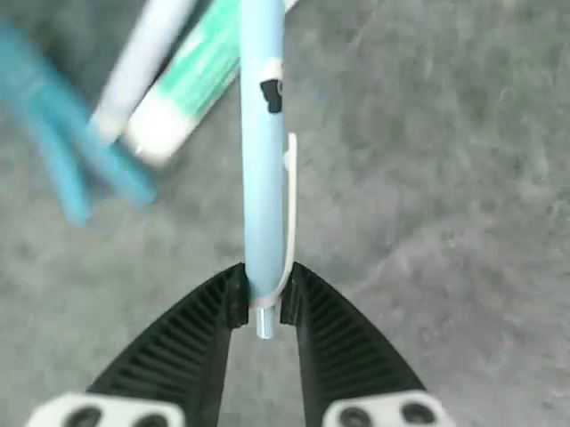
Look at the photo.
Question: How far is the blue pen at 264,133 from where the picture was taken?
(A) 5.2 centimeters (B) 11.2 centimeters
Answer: (B) 11.2 centimeters

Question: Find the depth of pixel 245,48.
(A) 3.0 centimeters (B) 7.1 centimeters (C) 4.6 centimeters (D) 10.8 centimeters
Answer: (D) 10.8 centimeters

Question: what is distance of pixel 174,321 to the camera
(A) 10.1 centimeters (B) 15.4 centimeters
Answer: (A) 10.1 centimeters

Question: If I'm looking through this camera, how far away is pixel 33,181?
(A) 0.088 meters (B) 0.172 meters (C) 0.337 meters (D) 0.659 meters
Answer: (B) 0.172 meters

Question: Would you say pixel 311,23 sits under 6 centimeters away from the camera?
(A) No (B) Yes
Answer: (A) No

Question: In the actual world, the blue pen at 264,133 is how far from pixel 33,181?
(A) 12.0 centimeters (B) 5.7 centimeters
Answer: (A) 12.0 centimeters

